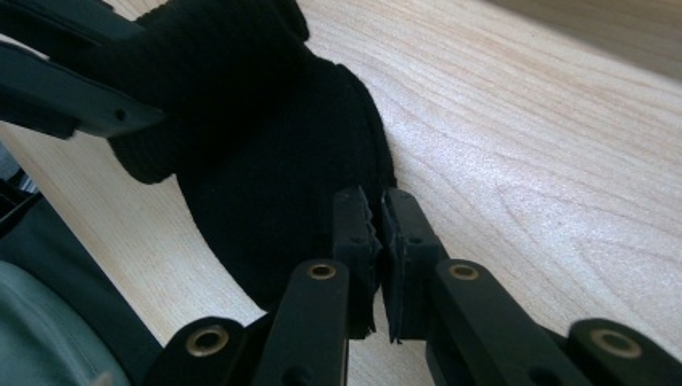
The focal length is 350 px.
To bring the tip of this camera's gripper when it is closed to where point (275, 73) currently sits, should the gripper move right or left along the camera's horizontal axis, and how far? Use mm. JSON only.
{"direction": "left", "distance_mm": 28}

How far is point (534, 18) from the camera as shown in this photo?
12.3cm

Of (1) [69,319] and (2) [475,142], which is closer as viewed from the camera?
(2) [475,142]

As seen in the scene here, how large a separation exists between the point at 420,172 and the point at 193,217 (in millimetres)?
91

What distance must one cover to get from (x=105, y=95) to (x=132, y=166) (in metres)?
0.029

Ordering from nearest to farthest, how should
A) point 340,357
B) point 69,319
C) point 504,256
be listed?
point 340,357 < point 504,256 < point 69,319

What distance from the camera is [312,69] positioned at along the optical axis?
0.127 meters

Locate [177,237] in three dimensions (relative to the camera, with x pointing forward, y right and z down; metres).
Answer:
(0.158, -0.074, 0.020)

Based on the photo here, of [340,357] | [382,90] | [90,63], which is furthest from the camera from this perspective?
[382,90]

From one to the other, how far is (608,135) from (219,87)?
0.407 ft

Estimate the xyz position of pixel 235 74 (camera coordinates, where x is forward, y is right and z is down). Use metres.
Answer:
(0.109, -0.033, -0.037)

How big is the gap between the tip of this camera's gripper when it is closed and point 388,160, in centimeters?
1.9

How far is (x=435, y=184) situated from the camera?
0.125 meters

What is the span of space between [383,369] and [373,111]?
91 millimetres

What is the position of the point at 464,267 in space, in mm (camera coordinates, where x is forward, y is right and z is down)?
(66, 23, 14)

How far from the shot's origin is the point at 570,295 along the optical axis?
10.7cm

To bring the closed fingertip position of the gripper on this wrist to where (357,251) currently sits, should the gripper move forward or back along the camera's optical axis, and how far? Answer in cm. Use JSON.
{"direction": "back", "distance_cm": 4.7}

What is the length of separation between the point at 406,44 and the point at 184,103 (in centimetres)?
8.6

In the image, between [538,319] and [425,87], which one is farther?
[425,87]

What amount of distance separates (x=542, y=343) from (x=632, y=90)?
103 millimetres

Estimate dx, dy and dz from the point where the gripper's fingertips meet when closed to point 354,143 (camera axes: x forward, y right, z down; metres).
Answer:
(0.000, -0.004, -0.022)

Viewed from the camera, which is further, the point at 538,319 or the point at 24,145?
the point at 24,145

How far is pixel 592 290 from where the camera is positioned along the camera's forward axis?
0.347ft

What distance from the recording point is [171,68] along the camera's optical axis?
0.319ft

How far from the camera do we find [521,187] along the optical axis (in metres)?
0.116

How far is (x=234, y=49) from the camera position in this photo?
0.339 ft

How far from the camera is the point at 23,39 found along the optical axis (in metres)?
0.091
